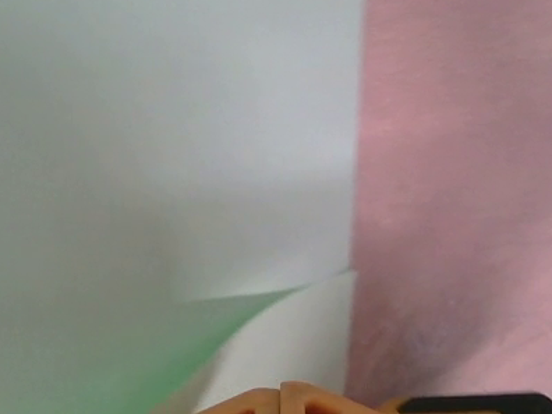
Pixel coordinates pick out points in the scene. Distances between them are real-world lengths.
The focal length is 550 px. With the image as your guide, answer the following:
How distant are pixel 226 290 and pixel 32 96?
0.054 metres

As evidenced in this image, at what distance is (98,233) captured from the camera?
9.2 centimetres

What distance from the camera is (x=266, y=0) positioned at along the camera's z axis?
3.91 inches

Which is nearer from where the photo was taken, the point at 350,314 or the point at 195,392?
the point at 195,392

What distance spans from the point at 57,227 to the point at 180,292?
1.11 inches

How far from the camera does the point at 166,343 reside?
0.107 meters

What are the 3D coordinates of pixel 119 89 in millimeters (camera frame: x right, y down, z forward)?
(-25, -19, 87)

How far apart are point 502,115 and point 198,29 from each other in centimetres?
10.5

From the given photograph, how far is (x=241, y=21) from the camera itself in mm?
97

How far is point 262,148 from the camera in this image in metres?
0.108

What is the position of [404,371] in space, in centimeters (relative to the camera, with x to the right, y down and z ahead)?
(4.0, 5.1, 16.8)

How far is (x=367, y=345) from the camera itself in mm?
151

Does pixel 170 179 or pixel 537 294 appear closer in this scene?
pixel 170 179

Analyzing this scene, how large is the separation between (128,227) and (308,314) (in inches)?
2.12

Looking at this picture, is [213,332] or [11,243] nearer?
[11,243]

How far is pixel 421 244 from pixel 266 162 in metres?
0.064

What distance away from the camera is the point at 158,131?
3.67 inches

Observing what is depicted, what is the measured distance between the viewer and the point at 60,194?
0.086 meters

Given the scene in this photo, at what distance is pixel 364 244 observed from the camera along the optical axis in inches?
5.40

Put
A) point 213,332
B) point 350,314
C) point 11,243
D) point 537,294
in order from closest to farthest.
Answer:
point 11,243, point 213,332, point 350,314, point 537,294

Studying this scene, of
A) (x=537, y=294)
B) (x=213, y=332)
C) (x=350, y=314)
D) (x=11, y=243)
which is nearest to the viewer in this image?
(x=11, y=243)

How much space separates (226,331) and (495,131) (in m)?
0.100

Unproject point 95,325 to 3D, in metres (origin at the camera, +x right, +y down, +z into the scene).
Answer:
(-0.032, 0.021, 0.096)
